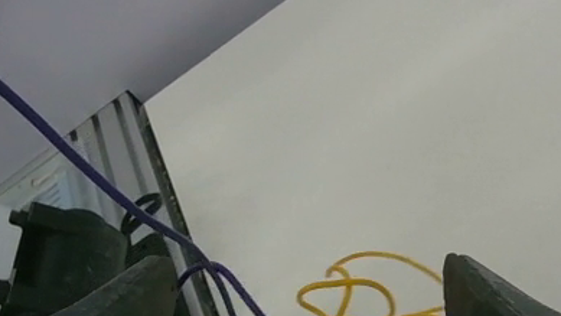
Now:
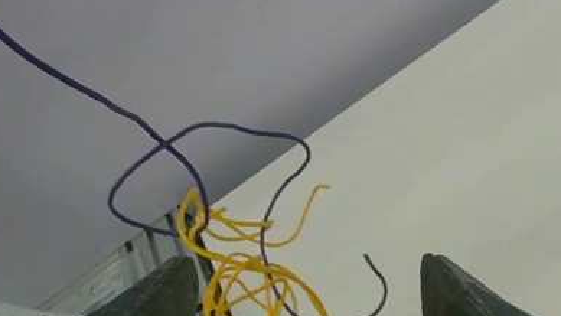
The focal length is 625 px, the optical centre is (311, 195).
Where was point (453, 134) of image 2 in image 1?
[431, 10]
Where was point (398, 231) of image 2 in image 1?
[375, 120]
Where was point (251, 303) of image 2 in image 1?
[205, 200]
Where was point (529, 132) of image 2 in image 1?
[518, 5]
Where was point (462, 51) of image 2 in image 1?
out of view
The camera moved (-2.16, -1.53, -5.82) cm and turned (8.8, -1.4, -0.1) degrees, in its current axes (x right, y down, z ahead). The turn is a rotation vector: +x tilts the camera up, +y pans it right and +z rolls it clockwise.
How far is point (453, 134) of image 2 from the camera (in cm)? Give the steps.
In image 1: (431, 10)
Lens distortion: small
Corrected for the turn = (431, 10) rotated by (-8.8, 1.4, 0.1) degrees = (443, 110)
Parallax in y = 110 − 134 = -24 px
Pixels from centre = 110 − 195 = -85 px
Depth = (focal length × move down − pixels from centre × move ahead) ÷ parallax = (625 × (-1.53) − (-85) × (-5.82)) ÷ (-24) = (-956.25 − 494.7) ÷ (-24) = -1450.95 ÷ (-24) = 60.5 cm
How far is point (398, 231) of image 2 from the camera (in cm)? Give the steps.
In image 1: (375, 120)
Lens distortion: small
Corrected for the turn = (375, 120) rotated by (-8.8, 1.4, 0.1) degrees = (390, 216)
Parallax in y = 216 − 231 = -15 px
Pixels from centre = 216 − 195 = 21 px
Depth = (focal length × move down − pixels from centre × move ahead) ÷ parallax = (625 × (-1.53) − 21 × (-5.82)) ÷ (-15) = (-956.25 − (-122.22)) ÷ (-15) = -834.03 ÷ (-15) = 55.6 cm
